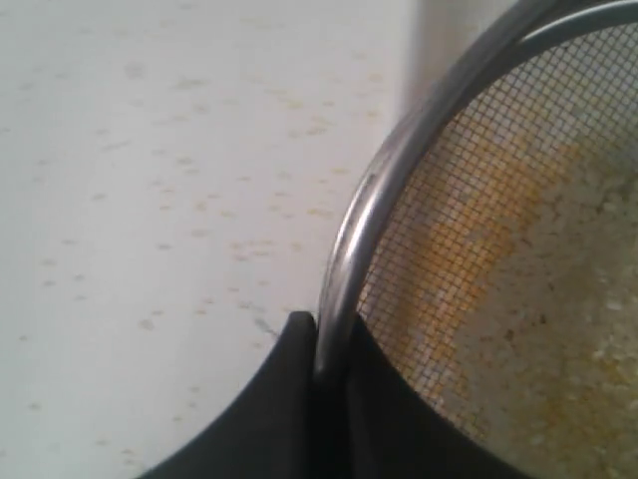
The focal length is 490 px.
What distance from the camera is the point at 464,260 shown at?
174mm

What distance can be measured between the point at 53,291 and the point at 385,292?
0.112 m

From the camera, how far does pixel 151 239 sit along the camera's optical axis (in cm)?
16.8

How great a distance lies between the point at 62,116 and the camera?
0.537ft

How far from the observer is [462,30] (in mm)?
167

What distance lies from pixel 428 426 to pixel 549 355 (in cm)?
12.7

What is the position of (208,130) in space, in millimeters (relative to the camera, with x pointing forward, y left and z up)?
(167, 37, 30)

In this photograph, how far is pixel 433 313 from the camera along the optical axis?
173 mm

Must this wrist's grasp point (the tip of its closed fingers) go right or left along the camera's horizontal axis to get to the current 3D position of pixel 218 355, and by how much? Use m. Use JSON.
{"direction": "left", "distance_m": 0.037}

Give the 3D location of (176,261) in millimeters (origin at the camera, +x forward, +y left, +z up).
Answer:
(169, 49, -15)

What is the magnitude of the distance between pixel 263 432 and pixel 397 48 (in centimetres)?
13.8

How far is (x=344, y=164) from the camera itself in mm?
171

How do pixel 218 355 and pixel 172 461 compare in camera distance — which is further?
pixel 218 355

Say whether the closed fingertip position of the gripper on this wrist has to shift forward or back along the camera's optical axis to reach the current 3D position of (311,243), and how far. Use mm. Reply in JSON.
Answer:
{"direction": "forward", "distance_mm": 53}

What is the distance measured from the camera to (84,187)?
166mm

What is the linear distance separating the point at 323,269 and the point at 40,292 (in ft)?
0.314

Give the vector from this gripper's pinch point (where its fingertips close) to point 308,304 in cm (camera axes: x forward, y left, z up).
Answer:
(5.4, 0.5, 0.1)

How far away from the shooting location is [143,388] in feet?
0.562

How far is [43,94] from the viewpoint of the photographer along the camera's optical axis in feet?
0.535

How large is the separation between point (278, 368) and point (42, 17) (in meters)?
0.144

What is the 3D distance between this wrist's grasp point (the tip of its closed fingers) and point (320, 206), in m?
0.063

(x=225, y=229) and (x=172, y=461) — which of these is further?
(x=225, y=229)

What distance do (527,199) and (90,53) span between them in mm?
157

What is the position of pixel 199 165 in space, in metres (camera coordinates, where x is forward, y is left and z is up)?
(0.168, 0.040, 0.018)
